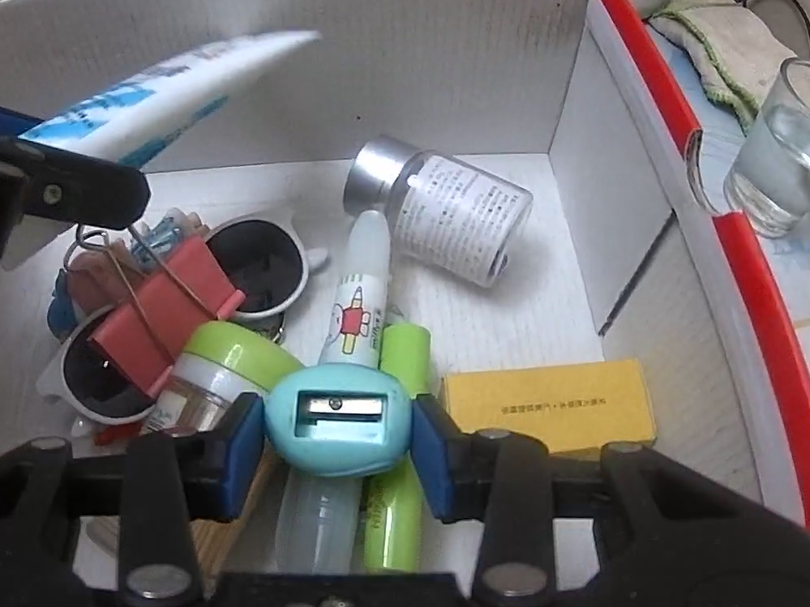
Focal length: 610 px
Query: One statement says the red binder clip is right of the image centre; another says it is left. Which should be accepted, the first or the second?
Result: the second
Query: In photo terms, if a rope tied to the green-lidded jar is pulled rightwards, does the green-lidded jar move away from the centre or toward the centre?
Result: toward the centre
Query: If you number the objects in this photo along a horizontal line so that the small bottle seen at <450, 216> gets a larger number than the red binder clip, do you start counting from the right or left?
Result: left
